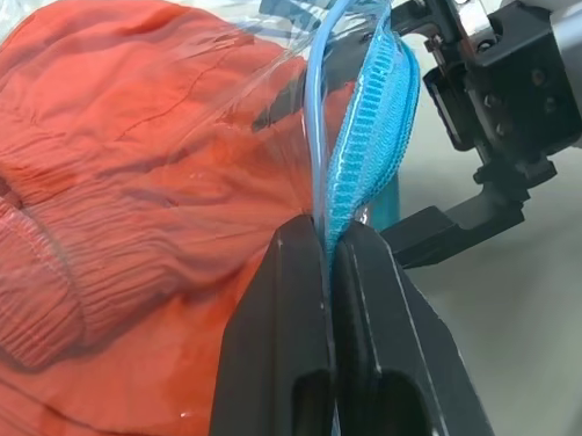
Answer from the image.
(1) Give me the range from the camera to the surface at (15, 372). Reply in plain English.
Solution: The surface at (15, 372) has a depth from the camera of 12.5 cm.
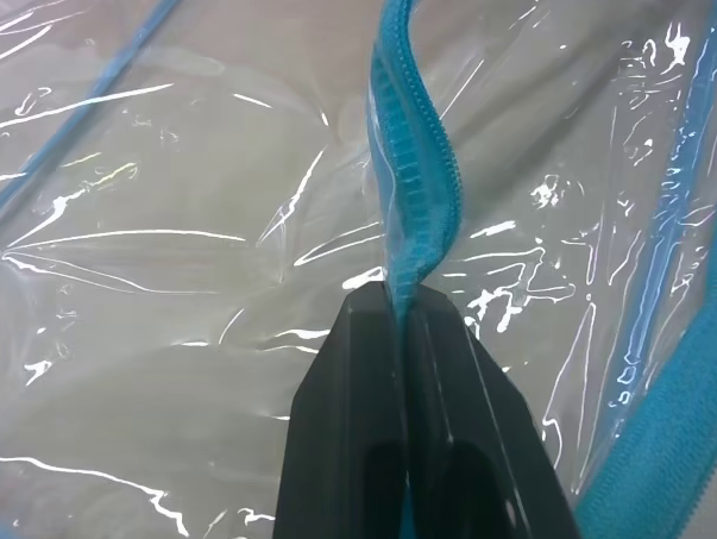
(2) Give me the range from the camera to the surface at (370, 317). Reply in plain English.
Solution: The surface at (370, 317) has a depth from the camera of 7.5 cm.
